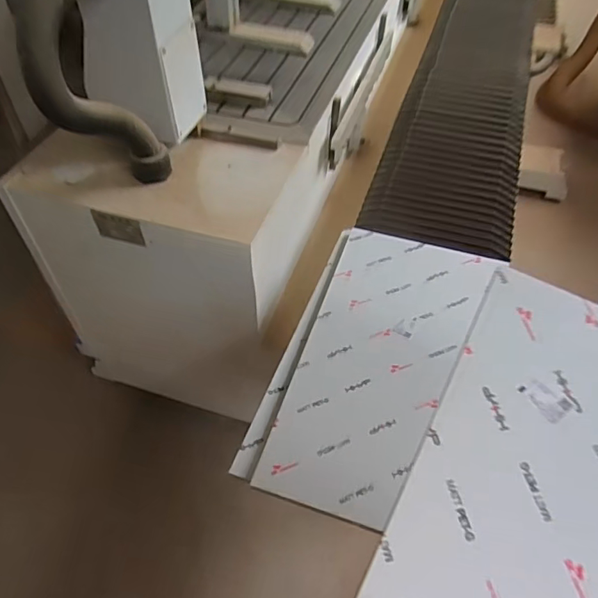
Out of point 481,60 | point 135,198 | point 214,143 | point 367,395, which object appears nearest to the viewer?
point 367,395

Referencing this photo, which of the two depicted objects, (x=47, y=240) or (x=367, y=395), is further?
(x=47, y=240)

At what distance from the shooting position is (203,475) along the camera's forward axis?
1.397 metres

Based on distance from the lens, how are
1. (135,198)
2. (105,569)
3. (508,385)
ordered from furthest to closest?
(105,569) > (135,198) > (508,385)

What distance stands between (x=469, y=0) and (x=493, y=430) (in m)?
1.668

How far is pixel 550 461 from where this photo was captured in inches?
19.47

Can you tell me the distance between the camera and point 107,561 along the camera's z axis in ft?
4.411

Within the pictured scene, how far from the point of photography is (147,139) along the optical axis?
0.900 metres

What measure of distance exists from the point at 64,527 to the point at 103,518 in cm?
10.8

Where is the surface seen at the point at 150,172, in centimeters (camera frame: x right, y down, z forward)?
(-28.5, -24.1, 96.2)

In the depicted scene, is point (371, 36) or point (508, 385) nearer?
point (508, 385)

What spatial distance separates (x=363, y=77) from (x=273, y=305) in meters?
0.694

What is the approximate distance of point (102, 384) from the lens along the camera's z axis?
147.5cm

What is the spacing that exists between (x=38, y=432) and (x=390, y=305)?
1104 mm

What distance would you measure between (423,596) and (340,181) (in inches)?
49.73

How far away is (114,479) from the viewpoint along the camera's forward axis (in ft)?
4.684

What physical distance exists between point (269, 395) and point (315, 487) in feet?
0.554

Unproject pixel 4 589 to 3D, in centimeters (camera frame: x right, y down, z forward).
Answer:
(-78.4, 77.4, 129.7)

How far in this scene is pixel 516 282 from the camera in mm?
589

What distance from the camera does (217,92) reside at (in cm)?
110.8

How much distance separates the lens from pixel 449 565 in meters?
0.447

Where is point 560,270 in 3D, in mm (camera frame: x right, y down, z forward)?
(1231, -132, 2397)

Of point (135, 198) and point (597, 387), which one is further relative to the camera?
point (135, 198)
